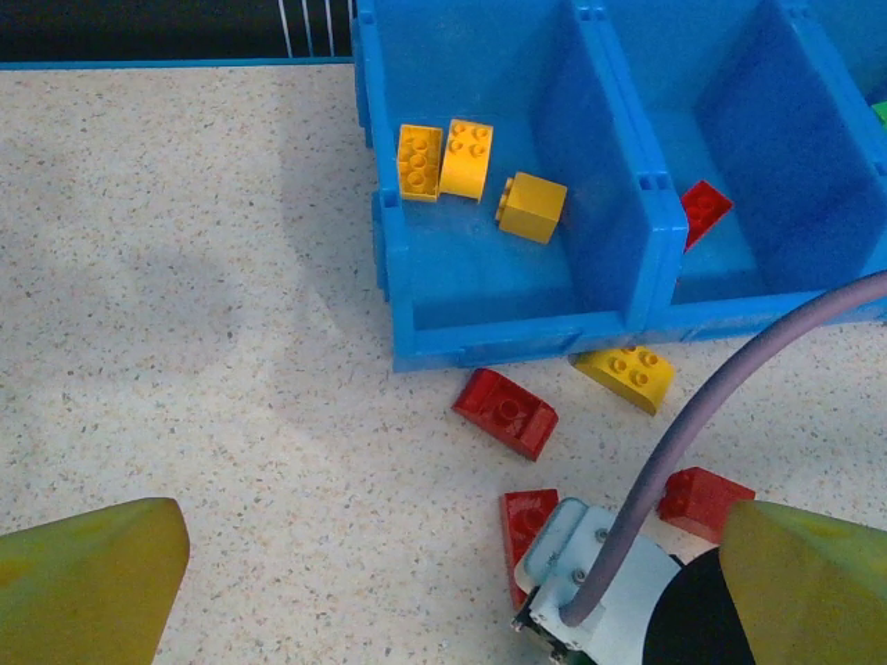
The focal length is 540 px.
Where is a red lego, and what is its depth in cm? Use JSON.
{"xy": [494, 402], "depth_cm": 34.2}
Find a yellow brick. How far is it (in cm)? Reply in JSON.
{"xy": [469, 142], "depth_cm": 38.9}
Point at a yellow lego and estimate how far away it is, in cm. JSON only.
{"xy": [531, 204], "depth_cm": 38.2}
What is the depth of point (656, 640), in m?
0.148
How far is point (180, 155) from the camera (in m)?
0.409
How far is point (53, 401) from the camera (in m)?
0.331
